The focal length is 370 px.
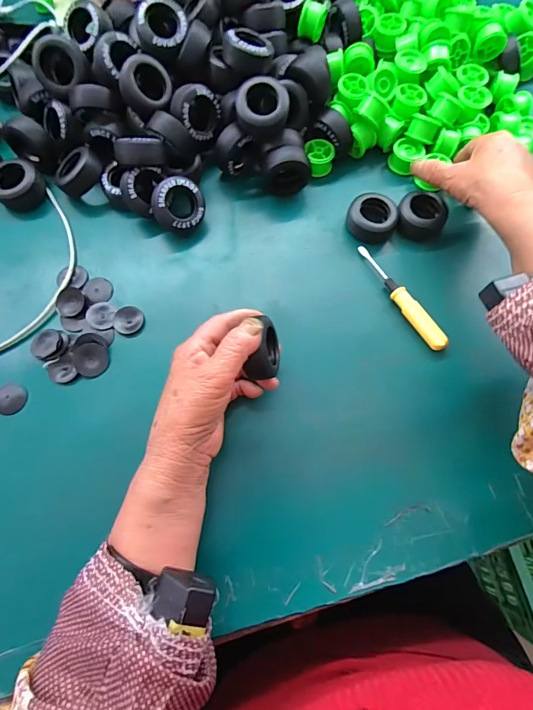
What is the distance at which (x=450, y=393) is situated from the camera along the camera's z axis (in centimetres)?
33.1

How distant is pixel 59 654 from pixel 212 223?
361 millimetres

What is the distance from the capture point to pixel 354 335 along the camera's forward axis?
0.356 m

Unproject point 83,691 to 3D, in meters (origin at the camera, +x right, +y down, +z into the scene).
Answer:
(-0.095, 0.174, 0.191)

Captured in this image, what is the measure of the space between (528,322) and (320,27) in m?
0.386

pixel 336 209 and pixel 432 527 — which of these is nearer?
pixel 432 527

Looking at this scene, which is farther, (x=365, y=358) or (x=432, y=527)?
(x=365, y=358)

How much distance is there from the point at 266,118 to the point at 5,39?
13.43 inches

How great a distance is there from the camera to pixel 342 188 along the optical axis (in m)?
0.400

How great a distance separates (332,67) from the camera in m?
0.395

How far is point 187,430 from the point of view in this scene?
0.786ft

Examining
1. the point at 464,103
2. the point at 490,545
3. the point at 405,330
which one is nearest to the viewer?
the point at 490,545

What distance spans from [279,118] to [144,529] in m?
0.367

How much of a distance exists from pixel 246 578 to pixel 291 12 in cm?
56.0

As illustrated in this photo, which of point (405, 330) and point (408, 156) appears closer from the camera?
point (405, 330)

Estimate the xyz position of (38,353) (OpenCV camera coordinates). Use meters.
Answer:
(-0.200, -0.002, 0.324)

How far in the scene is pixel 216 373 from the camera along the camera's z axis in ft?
0.795

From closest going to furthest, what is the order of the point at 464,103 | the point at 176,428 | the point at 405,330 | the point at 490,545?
1. the point at 176,428
2. the point at 490,545
3. the point at 405,330
4. the point at 464,103

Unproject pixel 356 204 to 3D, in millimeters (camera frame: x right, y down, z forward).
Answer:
(91, -152, 372)

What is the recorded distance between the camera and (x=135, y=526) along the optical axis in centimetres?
23.5

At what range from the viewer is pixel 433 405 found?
332mm

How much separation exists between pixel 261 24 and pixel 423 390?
409mm

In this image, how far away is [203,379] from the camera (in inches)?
9.60
